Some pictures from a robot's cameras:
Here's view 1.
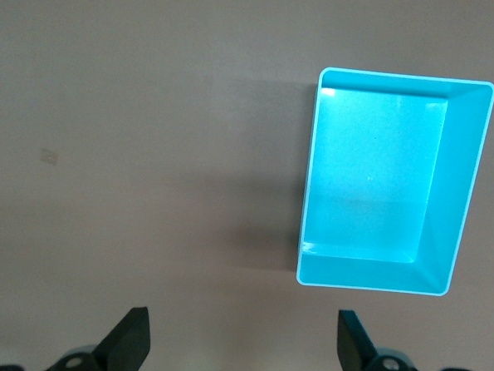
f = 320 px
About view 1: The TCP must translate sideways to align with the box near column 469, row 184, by 30.7 cm to the right.
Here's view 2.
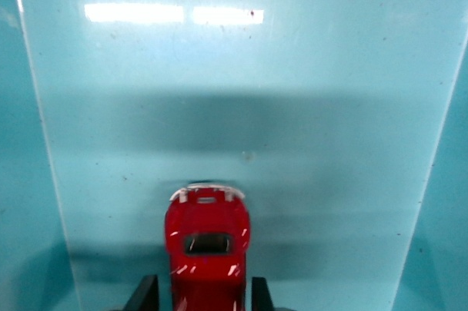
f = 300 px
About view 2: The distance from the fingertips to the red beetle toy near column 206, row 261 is 3.1 cm.
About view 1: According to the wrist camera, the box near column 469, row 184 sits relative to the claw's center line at 4.9 cm up.
